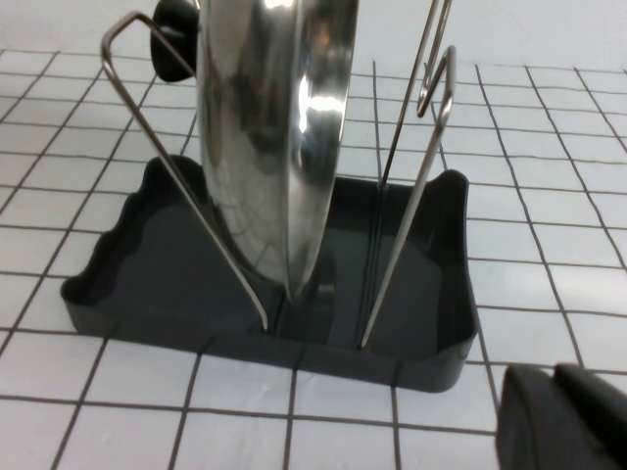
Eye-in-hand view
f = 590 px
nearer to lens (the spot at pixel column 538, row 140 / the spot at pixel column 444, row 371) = The spot at pixel column 444, row 371
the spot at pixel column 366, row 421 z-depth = 29 cm
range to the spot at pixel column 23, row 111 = 47 cm
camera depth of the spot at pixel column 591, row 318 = 35 cm
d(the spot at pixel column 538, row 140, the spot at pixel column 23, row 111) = 41 cm
